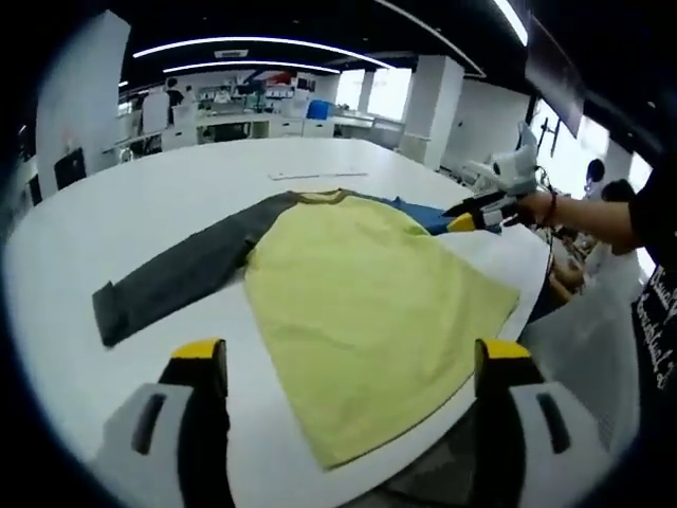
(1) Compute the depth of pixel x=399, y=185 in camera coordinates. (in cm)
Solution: 62.6 cm
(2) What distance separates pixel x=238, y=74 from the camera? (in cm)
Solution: 399.7 cm
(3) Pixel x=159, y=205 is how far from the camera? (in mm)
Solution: 350 mm
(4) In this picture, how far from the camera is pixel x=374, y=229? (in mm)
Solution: 390 mm
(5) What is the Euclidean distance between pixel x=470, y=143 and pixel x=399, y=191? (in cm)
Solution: 459.0 cm
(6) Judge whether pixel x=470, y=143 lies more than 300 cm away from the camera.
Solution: yes
